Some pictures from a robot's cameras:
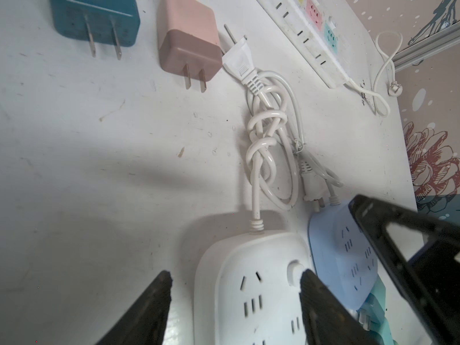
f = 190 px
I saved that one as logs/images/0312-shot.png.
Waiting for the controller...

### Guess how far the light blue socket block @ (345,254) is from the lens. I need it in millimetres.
200 mm.

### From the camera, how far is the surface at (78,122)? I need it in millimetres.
111 mm.

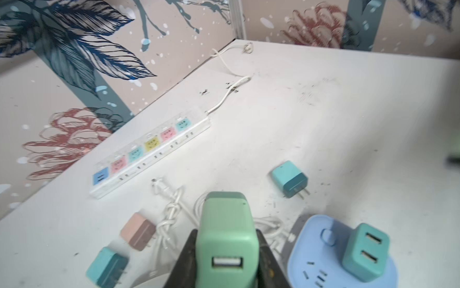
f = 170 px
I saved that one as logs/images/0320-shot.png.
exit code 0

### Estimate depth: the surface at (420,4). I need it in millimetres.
413 mm.

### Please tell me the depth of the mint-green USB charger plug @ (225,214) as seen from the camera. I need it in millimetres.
85 mm.

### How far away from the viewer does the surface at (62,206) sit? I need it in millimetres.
398 mm.

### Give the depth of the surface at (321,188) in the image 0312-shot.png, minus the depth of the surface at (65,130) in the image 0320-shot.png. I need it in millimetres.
-262 mm.

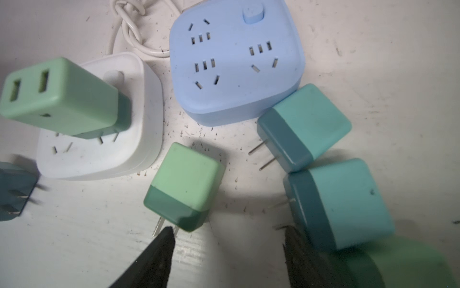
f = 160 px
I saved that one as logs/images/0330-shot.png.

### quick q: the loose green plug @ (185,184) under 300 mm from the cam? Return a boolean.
True

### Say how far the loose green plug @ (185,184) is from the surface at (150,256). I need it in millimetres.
41 mm.

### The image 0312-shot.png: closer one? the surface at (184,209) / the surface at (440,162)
The surface at (184,209).

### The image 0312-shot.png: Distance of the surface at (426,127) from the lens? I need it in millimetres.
561 mm.

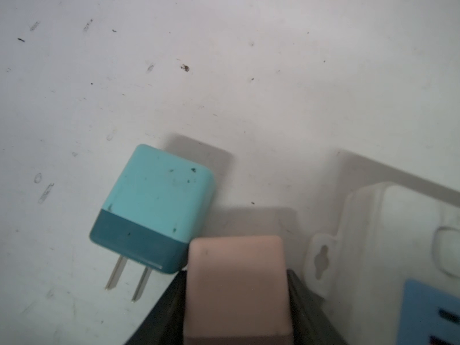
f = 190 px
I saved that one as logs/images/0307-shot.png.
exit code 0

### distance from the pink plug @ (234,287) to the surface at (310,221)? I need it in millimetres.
54 mm.

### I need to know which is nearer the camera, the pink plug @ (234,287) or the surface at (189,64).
The pink plug @ (234,287).

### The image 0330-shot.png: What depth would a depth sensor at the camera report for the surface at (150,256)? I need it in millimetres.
70 mm.

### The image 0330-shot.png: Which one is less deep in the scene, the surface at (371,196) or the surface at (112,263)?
The surface at (371,196).

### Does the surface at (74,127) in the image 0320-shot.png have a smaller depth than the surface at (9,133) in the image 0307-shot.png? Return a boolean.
False

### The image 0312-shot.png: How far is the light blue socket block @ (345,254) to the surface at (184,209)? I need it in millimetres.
173 mm.

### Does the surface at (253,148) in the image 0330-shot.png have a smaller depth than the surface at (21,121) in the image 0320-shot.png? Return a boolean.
True

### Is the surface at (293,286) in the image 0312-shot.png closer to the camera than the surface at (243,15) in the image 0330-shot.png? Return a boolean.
False

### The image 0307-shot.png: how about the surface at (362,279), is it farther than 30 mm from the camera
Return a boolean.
True

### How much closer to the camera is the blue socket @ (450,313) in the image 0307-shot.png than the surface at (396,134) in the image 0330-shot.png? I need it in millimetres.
49 mm.

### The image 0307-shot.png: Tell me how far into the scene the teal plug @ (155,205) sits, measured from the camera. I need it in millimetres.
84 mm.

